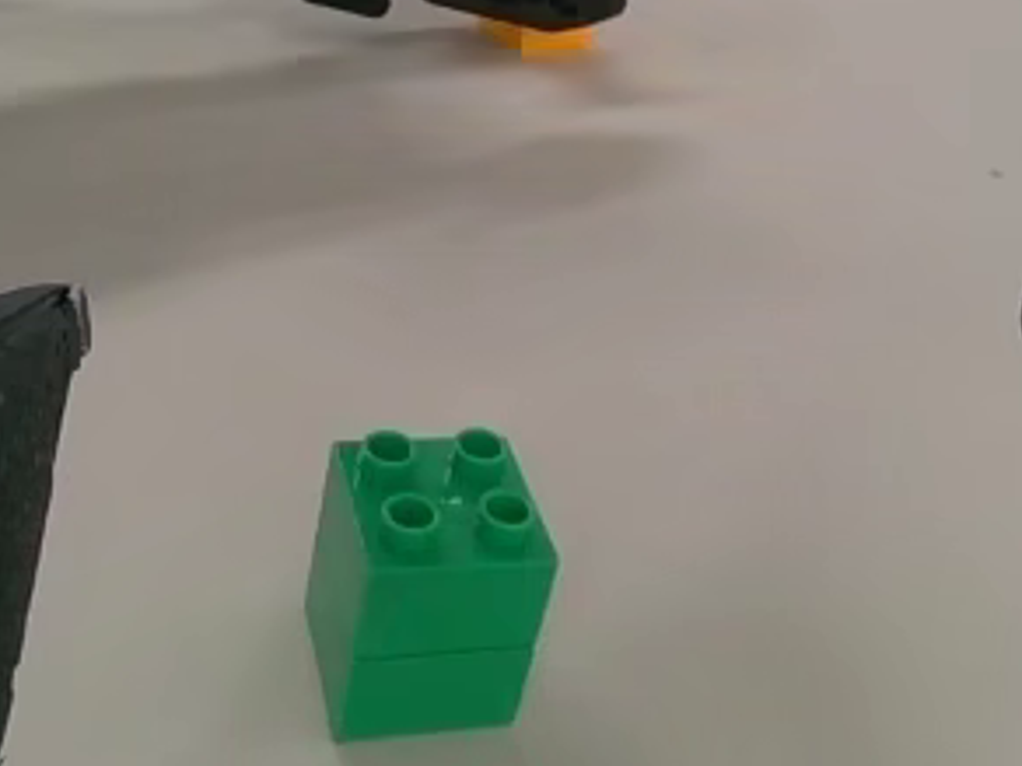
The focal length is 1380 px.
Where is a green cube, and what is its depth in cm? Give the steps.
Position in the image: (435, 585)
Edges: (427, 440), (437, 734)
Apparent size = √((437 - 427)² + (734 - 440)²) = 294 px
True size ≈ 5.0 cm
Depth = focal length × true size / apparent size = 1380 × 5.0 / 294 = 23.5 cm
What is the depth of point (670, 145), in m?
0.467
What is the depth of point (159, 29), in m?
0.458
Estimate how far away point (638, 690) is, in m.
0.252
